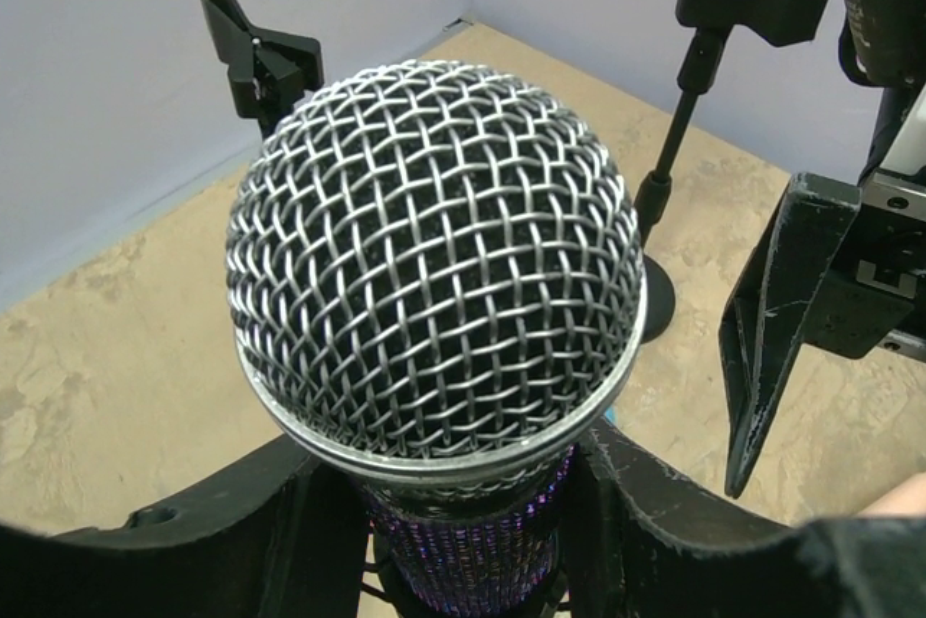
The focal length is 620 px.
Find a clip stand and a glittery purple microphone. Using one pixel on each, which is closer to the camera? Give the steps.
Clip stand: pixel (272, 59), depth ≈ 31.6 cm
Glittery purple microphone: pixel (438, 257), depth ≈ 6.8 cm
Compare the depths: 6.8 < 31.6
Closer to the camera: glittery purple microphone
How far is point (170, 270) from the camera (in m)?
0.564
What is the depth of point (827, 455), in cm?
50.7
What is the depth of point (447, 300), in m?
0.068
